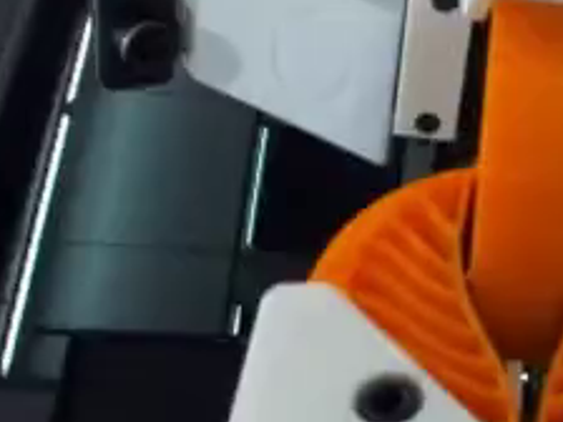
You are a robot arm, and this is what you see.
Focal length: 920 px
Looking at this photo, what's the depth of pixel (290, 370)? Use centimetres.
~11.4 centimetres.

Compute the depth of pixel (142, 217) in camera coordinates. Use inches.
~128.5 inches.

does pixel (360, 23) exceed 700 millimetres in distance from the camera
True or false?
False.

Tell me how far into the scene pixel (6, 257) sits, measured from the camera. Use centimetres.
~283.9 centimetres.

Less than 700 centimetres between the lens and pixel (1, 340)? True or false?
True.

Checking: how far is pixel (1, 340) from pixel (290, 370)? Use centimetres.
~283.9 centimetres.

